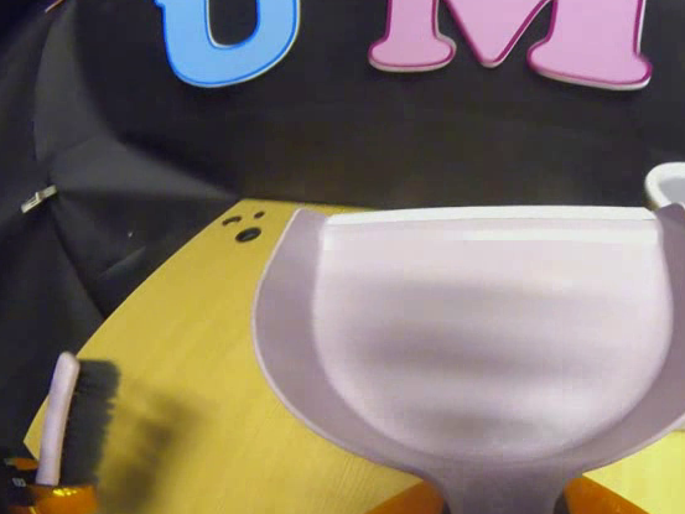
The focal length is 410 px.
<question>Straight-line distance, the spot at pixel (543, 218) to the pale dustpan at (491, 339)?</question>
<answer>approx. 2.9 in</answer>
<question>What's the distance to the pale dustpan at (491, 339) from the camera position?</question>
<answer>approx. 6.2 in</answer>
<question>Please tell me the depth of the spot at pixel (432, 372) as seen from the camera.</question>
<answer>approx. 6.3 in</answer>
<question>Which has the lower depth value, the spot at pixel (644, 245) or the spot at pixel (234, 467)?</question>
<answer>the spot at pixel (644, 245)</answer>
